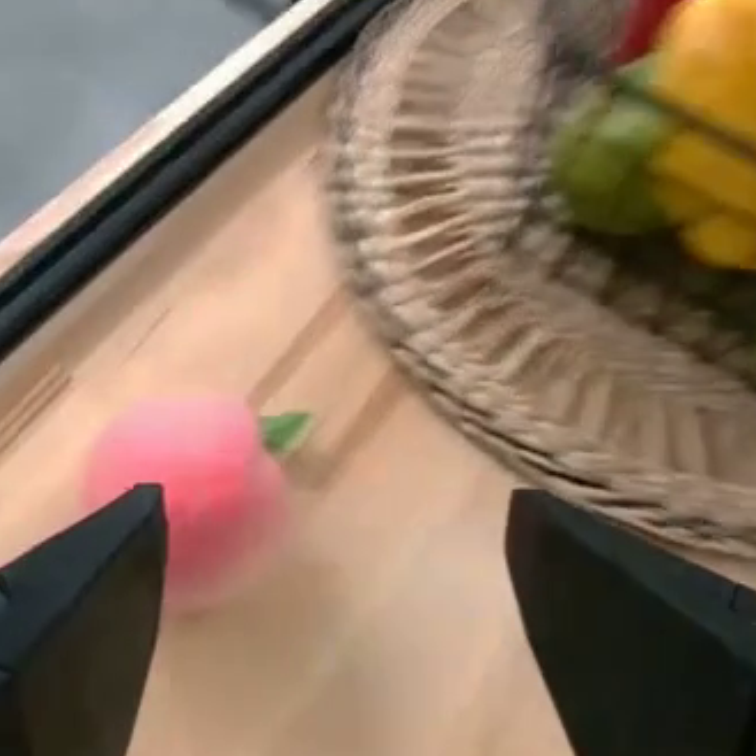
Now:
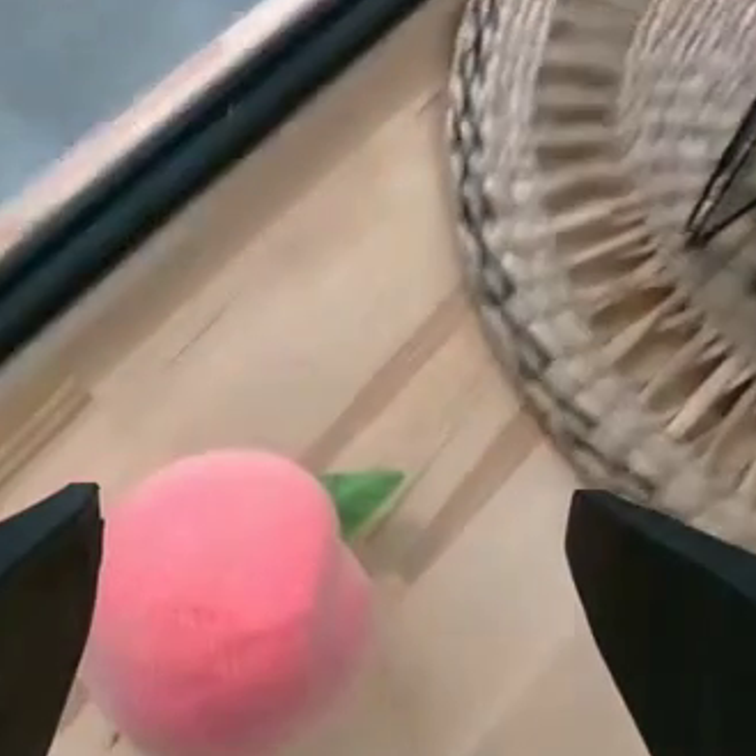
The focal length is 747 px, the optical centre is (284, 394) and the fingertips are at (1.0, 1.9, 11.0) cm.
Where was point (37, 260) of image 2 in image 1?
[29, 278]
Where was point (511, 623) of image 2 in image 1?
[395, 518]
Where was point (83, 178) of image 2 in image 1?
[64, 216]
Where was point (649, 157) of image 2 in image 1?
[470, 191]
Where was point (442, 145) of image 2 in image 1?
[325, 187]
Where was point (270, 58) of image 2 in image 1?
[193, 131]
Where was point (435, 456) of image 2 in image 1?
[333, 402]
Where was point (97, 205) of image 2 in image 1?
[74, 236]
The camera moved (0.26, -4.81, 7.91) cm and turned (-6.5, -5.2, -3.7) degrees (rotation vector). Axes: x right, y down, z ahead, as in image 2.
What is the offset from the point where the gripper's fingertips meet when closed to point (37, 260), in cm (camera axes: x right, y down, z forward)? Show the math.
Match in image 1: (29, 278)
Lens distortion: small
With the camera's turn undone = (29, 278) rotated by (6.5, 5.2, 3.7) degrees = (108, 179)
Shift in y = 179 - 260 = -81 px
Pixels from centre = 179 - 394 = -215 px
Depth = (focal length * move down - pixels from centre * move ahead) / shift = (747 * (-4.81) - (-215) * 7.91) / (-81) = (-3593.07 - (-1700.65)) / (-81) = -1892.42 / (-81) = 23.4 cm
Right of the camera = (x - centre x) * depth / focal length = (37 - 284) * 23.4 / 747 = -7.7 cm
Down from the camera = (y - centre y) * depth / focal length = (260 - 394) * 23.4 / 747 = -4.2 cm
From the fingertips = (right, down, depth) - fingertips = (-7.7, -4.2, 23.4) - (1.0, 1.9, 11.0) = (-8.7, -6.1, 12.4) cm
Would the fingertips close on that exact spot? no
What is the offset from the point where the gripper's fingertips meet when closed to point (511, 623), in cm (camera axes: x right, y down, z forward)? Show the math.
Match in image 1: (395, 518)
Lens distortion: small
With the camera's turn undone = (395, 518) rotated by (6.5, 5.2, 3.7) degrees = (458, 443)
Shift in y = 443 - 623 = -180 px
Pixels from centre = 443 - 394 = 49 px
Depth = (focal length * move down - pixels from centre * move ahead) / shift = (747 * (-4.81) - 49 * 7.91) / (-180) = (-3593.07 - 387.59) / (-180) = -3980.66 / (-180) = 22.1 cm
Right of the camera = (x - centre x) * depth / focal length = (511 - 284) * 22.1 / 747 = 6.7 cm
Down from the camera = (y - centre y) * depth / focal length = (623 - 394) * 22.1 / 747 = 6.8 cm
From the fingertips = (right, down, depth) - fingertips = (6.7, 6.8, 22.1) - (1.0, 1.9, 11.0) = (5.7, 4.9, 11.1) cm
Would the fingertips close on that exact spot? no
